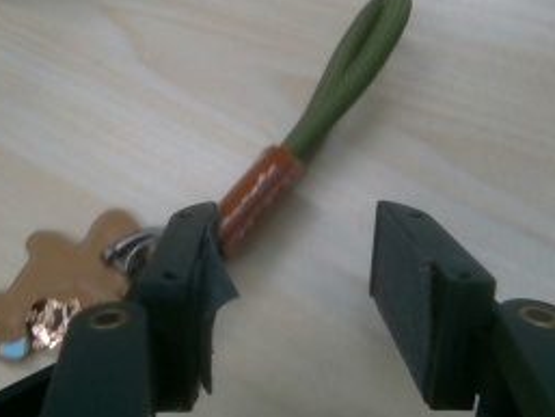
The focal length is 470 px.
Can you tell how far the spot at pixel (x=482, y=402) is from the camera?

Roughly 74mm.

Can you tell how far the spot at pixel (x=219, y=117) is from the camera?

Roughly 155mm.

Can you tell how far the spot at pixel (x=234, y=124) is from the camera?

Roughly 153mm.

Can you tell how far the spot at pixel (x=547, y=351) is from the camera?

Roughly 64mm.

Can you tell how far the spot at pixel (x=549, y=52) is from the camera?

Roughly 142mm.

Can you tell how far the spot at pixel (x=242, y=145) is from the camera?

Roughly 150mm.

